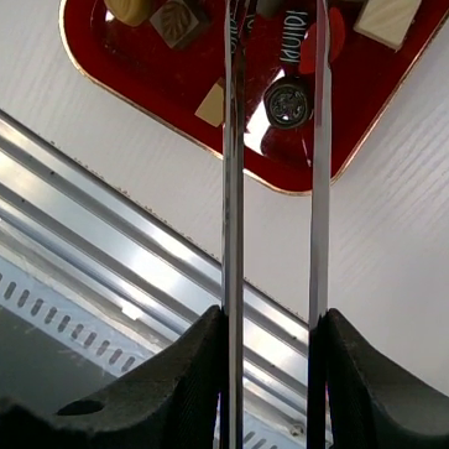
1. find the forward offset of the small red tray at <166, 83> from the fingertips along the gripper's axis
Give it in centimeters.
around 16.3 centimeters
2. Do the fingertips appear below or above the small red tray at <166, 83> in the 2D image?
below
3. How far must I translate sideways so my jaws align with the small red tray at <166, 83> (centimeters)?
left 6.2 centimeters
